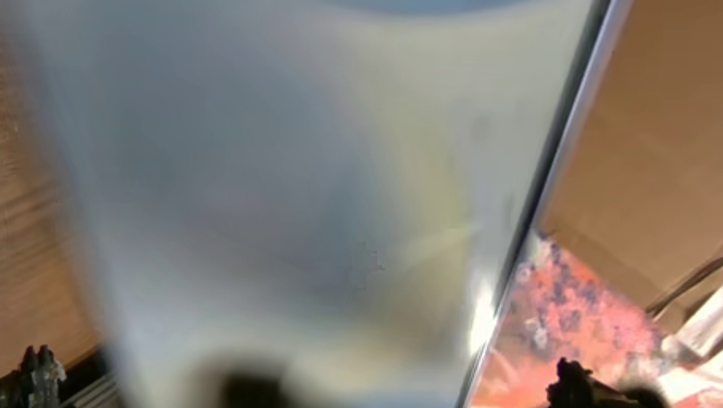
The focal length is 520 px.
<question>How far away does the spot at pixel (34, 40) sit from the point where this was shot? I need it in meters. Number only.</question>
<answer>0.163</answer>
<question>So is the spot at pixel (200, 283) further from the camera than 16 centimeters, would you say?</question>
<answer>Yes</answer>
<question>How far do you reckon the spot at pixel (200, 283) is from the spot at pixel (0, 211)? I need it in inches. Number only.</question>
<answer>3.5</answer>
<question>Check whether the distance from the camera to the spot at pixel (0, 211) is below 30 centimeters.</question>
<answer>Yes</answer>
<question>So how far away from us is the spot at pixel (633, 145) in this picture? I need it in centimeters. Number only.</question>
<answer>84.2</answer>
